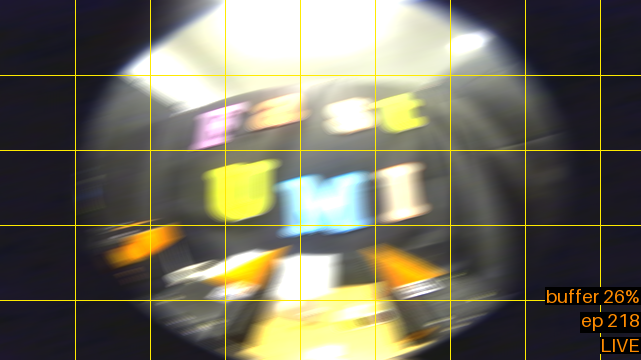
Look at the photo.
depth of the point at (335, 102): 30.2 inches
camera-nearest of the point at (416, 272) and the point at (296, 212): The point at (416, 272)
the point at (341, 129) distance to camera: 29.1 inches
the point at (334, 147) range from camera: 28.9 inches
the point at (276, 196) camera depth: 28.0 inches
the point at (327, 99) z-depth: 30.4 inches
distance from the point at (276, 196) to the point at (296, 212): 4.7 inches
